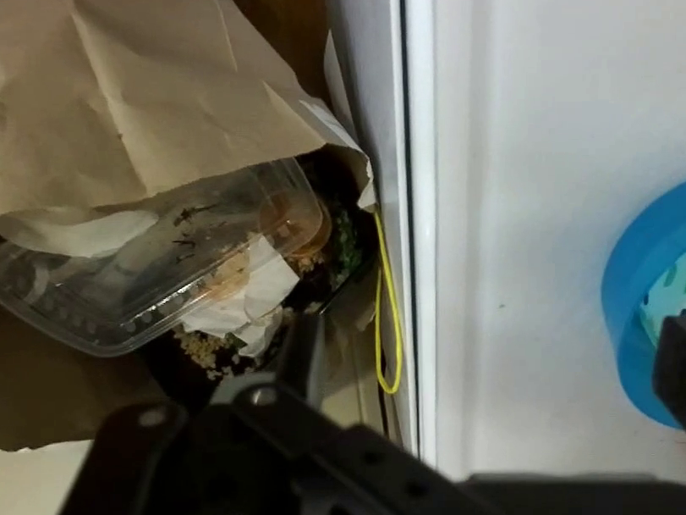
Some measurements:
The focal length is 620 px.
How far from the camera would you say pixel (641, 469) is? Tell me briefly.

Close to 13.9 inches.

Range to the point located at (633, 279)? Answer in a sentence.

The point located at (633, 279) sits about 9.5 inches away.

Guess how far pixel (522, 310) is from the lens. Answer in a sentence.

It's 11.2 inches away.

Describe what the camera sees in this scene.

On the left, a brown paper bag lies open with a clear plastic container, crumpled white paper and food scraps in it. On the right is a white surface with a round blue object at the edge of the view. Dark gripper parts show along the bottom.

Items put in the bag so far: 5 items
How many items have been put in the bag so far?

So far, 5 items have been put in the bag.

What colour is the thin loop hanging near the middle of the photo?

Yellow

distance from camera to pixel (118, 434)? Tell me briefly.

About 4.1 inches.

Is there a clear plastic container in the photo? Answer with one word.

Yes

